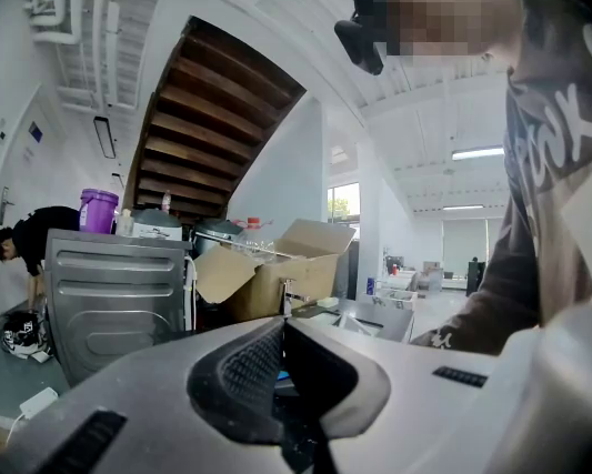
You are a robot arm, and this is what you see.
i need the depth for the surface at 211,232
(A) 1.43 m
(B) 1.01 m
A
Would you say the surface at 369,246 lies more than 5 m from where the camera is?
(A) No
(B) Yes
A
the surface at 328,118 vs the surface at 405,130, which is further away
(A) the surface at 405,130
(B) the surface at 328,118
A
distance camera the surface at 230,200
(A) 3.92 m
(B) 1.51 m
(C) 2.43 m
C
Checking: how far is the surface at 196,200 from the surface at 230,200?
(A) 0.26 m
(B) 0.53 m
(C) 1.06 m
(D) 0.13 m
B
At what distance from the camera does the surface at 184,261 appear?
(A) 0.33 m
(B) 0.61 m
B
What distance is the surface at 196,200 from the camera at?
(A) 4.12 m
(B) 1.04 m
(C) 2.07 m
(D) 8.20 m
C
